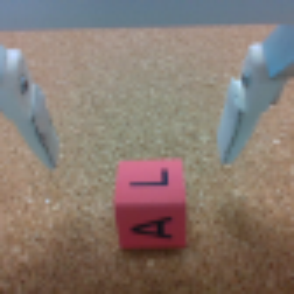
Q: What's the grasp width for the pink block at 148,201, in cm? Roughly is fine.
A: Looks like 3 cm.
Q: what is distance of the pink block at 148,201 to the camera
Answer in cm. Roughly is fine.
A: Approximately 18 cm.
